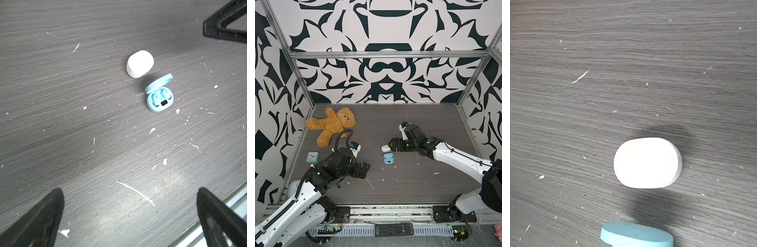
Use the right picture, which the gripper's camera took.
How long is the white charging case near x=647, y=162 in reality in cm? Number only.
6.2

